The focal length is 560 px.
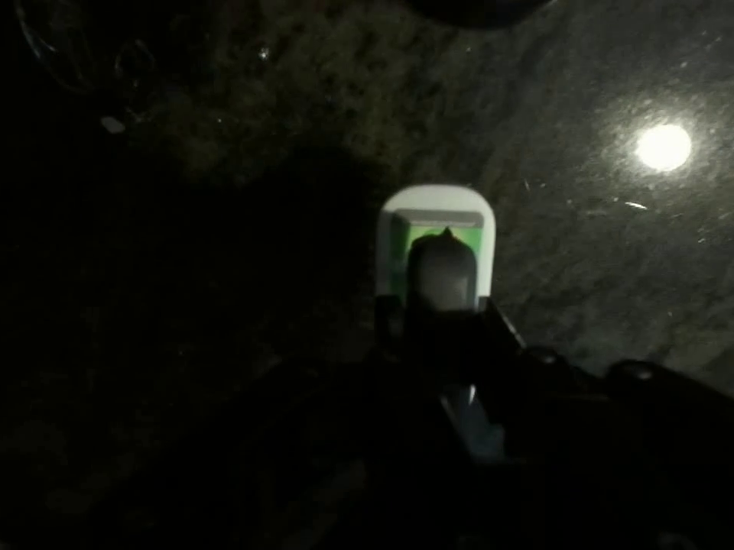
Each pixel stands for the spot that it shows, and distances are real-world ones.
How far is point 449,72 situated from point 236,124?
0.095 metres

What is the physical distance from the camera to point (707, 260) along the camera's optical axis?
269mm

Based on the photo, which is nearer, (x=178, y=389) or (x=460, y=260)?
(x=460, y=260)

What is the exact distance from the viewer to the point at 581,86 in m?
0.246

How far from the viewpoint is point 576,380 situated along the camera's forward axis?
0.125 metres

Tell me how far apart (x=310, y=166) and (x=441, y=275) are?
0.378 ft

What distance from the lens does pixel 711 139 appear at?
253 millimetres

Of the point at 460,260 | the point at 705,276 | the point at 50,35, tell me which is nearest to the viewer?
the point at 460,260

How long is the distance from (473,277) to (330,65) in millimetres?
129

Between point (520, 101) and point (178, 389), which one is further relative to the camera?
point (178, 389)

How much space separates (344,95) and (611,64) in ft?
0.369

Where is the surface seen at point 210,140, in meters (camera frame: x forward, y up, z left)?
(0.250, 0.061, 0.071)

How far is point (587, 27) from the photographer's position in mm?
239

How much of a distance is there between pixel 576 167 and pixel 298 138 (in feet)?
0.408

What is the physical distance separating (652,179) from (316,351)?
0.568ft

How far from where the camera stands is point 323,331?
278mm

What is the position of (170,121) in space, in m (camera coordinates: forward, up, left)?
(0.247, 0.069, 0.088)

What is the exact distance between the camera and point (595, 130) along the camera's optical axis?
251 millimetres

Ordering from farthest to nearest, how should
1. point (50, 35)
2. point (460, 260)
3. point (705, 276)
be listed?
point (705, 276) → point (50, 35) → point (460, 260)

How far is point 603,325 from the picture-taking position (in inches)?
10.96

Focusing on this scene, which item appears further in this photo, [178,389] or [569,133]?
[178,389]

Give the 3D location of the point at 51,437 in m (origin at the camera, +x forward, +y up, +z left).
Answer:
(0.296, -0.089, 0.173)

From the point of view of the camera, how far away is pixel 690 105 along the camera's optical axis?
0.249 meters
